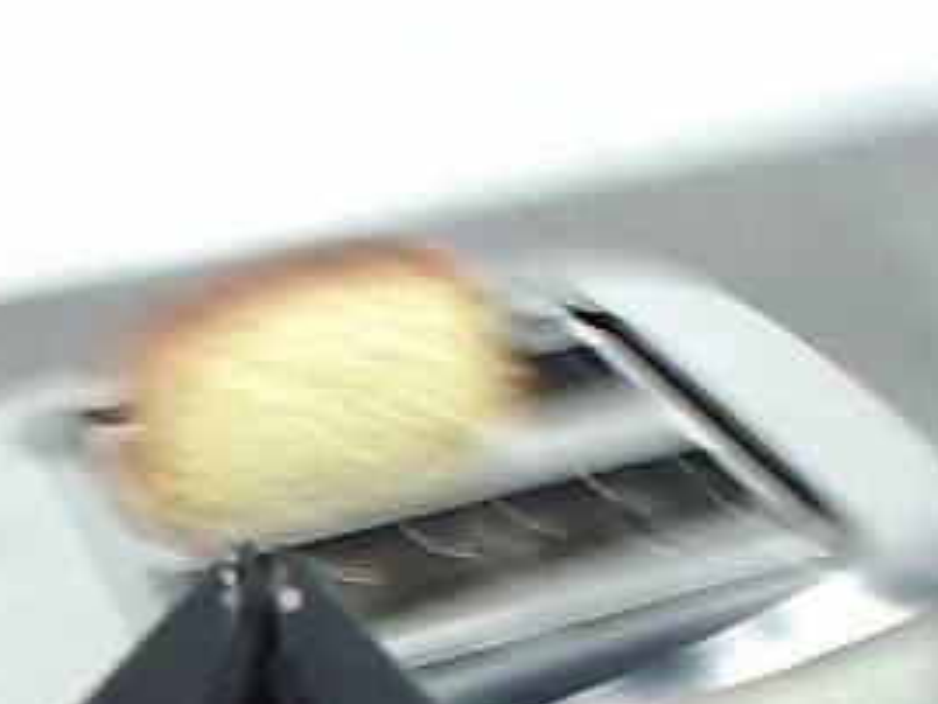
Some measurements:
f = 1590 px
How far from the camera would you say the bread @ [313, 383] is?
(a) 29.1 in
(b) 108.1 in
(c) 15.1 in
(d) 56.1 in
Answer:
(c)
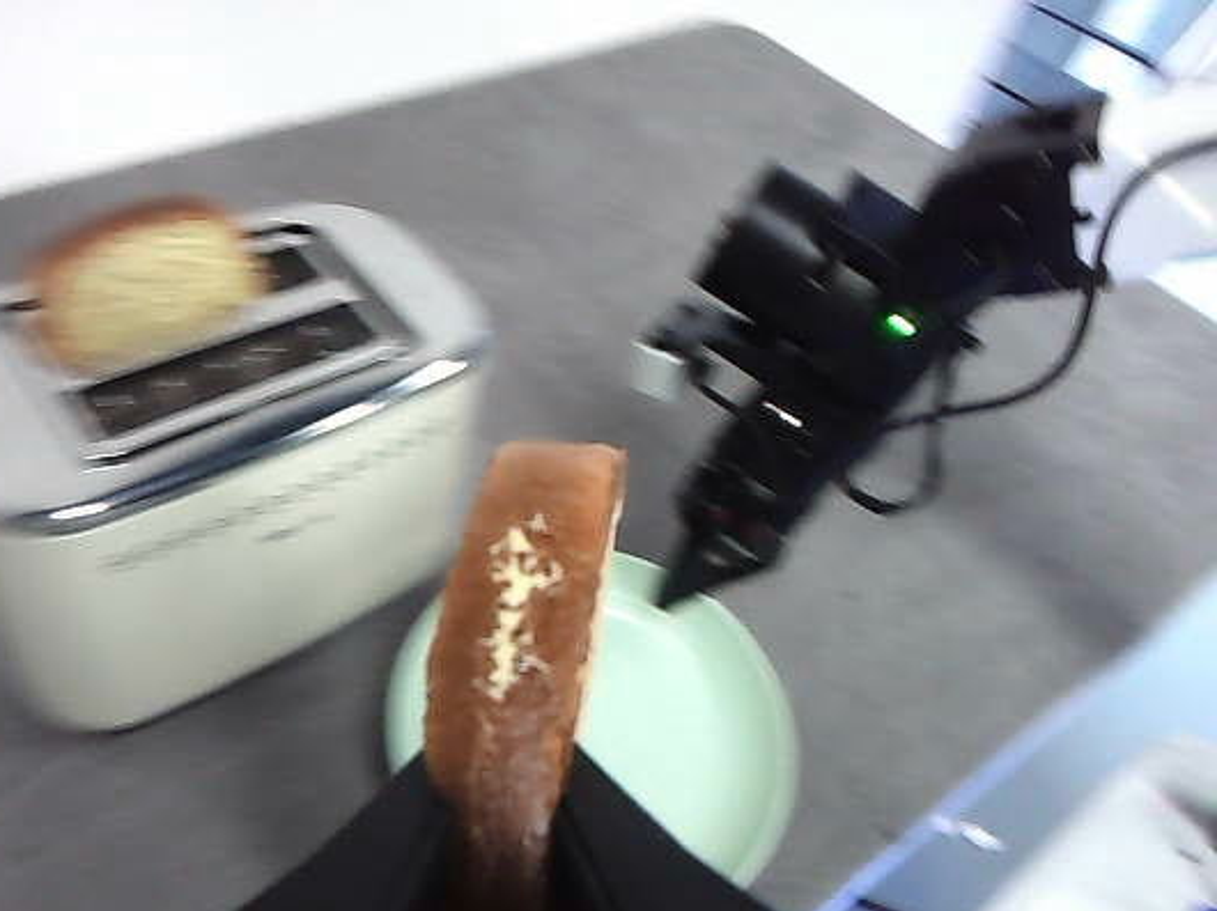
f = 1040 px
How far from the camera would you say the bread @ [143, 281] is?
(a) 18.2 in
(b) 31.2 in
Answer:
(a)
